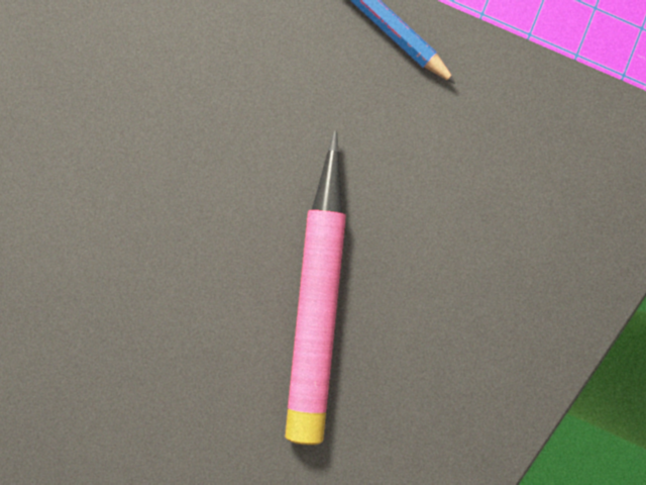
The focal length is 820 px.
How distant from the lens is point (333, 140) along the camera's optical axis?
1.186 feet

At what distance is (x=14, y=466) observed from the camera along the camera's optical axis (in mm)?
357

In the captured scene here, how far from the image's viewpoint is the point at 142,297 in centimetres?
36.3

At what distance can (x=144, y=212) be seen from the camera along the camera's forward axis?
0.36 metres

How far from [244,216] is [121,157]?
6.0 cm

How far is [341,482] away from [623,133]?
8.07 inches

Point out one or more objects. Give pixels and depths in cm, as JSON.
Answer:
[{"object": "marker", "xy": [317, 306], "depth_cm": 35.1}]

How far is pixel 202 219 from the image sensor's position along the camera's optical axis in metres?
0.37

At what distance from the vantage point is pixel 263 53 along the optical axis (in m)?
0.37

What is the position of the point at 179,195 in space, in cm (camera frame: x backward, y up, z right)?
(-36.6, 2.1, -6.4)

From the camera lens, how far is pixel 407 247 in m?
0.37

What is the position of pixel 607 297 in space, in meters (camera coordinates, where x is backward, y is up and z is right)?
(-0.377, -0.025, 0.131)

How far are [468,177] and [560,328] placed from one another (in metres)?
0.08

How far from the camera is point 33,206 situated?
361 millimetres

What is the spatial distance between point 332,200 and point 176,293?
0.08 metres
